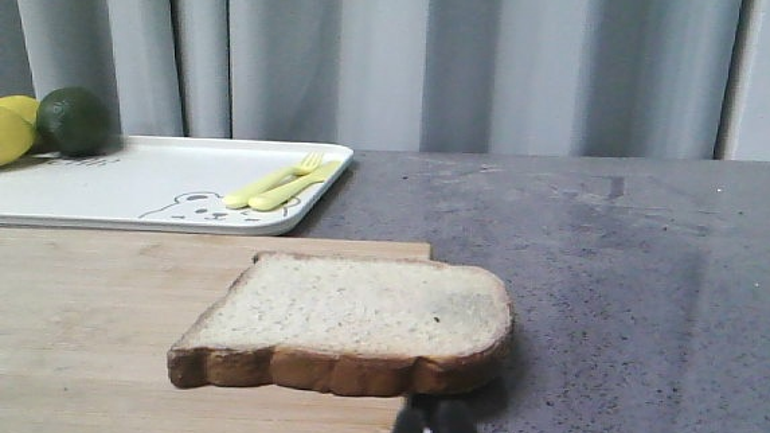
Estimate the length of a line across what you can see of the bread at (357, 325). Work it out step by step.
True span: about 13.7 cm
Opposite edges: (198, 319), (509, 332)
Span in pixels = sqrt((509 - 198)^2 + (332 - 319)^2) = 311 px
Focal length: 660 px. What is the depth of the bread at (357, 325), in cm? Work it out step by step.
Distance from the camera = focal length * true span / span in pixels = 660 * 13.7 / 311 = 29.1 cm
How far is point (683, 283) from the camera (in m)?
0.419
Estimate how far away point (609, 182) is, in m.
0.643
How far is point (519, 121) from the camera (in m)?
0.762
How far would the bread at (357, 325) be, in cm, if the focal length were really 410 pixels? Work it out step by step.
Distance from the camera = focal length * true span / span in pixels = 410 * 13.7 / 311 = 18.1 cm
